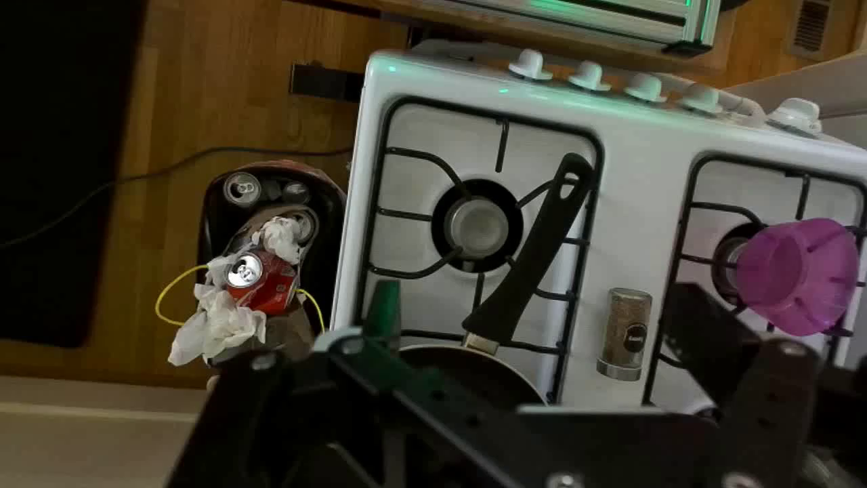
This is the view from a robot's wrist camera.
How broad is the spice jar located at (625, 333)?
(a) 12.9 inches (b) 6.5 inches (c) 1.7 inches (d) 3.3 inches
c
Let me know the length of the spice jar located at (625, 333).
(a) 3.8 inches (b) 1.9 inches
a
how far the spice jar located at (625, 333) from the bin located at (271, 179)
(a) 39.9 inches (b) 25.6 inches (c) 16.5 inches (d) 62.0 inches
b
